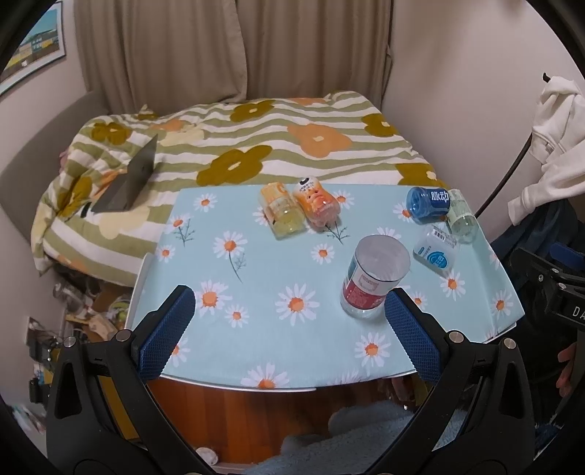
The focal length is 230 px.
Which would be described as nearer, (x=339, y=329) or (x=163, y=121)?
(x=339, y=329)

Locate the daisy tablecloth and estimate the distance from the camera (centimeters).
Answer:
[256,292], 32.8 centimeters

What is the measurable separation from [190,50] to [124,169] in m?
0.867

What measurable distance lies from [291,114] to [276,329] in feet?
3.469

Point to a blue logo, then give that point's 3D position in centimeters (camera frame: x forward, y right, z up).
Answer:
[436, 260], at (32.5, 25.0, -6.3)

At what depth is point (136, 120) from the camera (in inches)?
45.84

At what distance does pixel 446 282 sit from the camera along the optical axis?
329mm

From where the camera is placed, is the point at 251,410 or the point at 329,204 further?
the point at 251,410

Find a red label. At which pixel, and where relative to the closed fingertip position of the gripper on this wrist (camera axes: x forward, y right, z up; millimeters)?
(371, 280), offset (88, 84, -24)

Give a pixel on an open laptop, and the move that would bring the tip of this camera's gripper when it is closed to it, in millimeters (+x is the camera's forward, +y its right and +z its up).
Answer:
[128, 181], offset (494, -565, 181)

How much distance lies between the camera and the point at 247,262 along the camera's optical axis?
363mm

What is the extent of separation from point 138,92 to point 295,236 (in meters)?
1.703

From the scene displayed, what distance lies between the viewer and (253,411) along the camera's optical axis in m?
0.711

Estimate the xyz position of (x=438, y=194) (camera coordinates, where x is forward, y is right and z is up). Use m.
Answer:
(0.393, 0.307, 0.061)

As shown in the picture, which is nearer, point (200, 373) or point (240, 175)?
point (200, 373)

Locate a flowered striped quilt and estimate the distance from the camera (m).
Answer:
[256, 139], 0.924 m

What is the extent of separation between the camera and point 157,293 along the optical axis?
0.306 meters

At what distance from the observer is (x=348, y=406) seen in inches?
28.26

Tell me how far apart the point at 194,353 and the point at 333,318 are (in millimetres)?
208

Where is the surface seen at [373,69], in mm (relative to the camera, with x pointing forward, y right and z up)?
(1232, 578, 1085)

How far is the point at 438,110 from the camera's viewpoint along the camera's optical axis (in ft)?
2.734

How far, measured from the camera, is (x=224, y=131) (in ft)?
3.417
